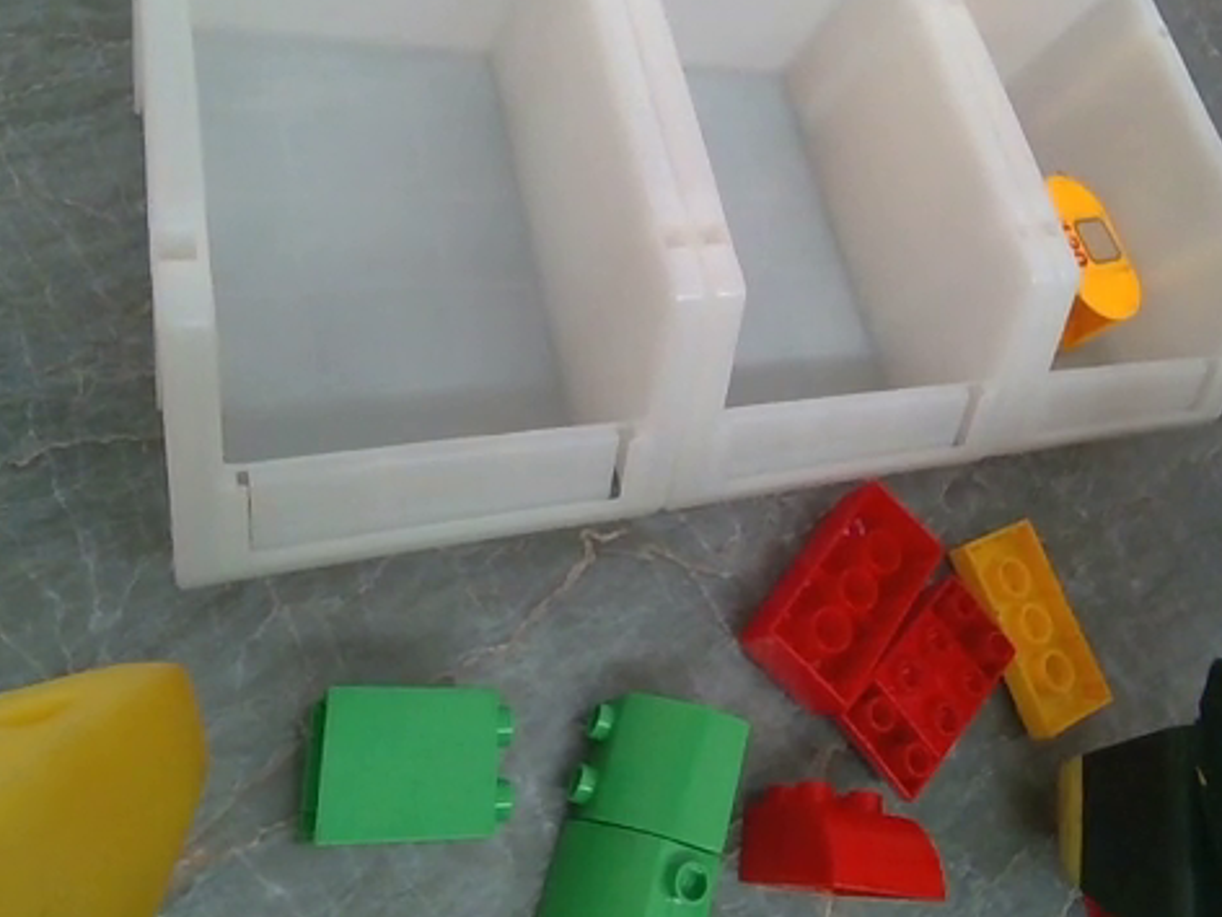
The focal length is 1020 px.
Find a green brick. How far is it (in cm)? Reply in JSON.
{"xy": [658, 773], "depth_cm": 24.8}
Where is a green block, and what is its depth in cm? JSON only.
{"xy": [399, 757], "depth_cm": 22.1}
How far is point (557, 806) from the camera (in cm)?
26.0
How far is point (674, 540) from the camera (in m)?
0.306
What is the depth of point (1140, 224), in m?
0.405
